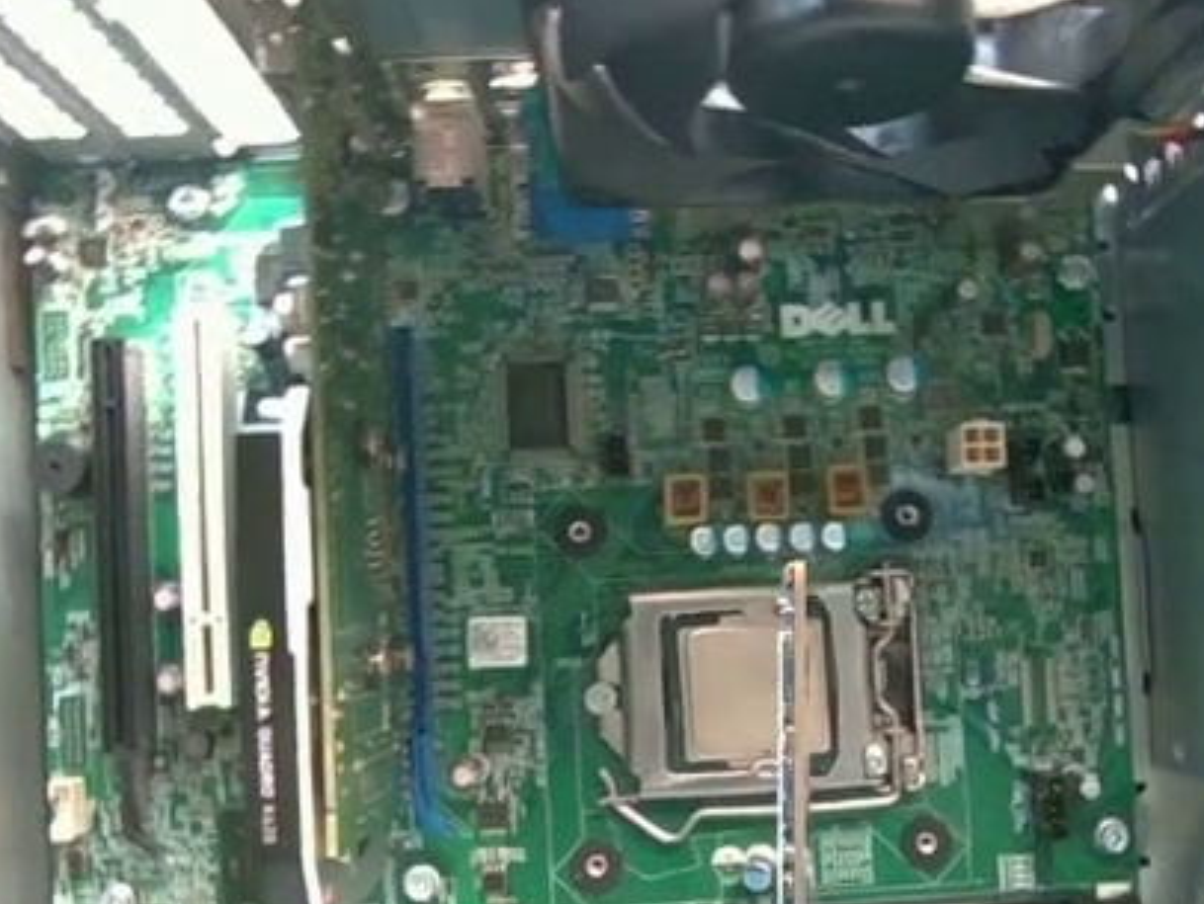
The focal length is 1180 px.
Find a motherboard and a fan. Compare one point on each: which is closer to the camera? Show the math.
Motherboard: at (443, 460), depth ≈ 26.7 cm
Fan: at (805, 28), depth ≈ 16.1 cm
Comparison: 16.1 < 26.7
Closer: fan
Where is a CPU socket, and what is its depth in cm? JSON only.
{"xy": [686, 665], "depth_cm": 26.3}
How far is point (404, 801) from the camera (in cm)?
26.2
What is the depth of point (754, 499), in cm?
26.6
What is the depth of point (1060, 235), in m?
0.28
